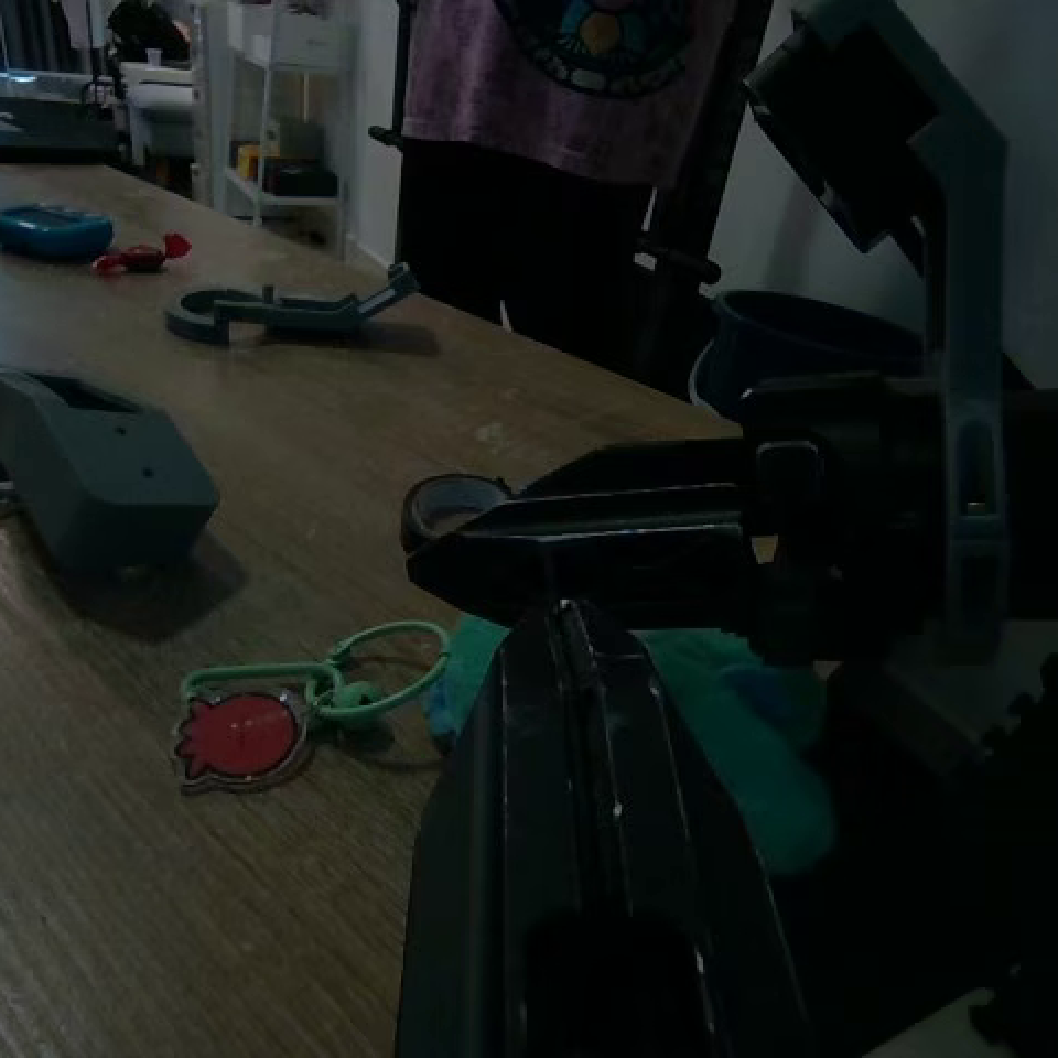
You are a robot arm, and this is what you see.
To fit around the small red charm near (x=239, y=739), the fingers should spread 0.033m.
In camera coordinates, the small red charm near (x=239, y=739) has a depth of 0.244m.
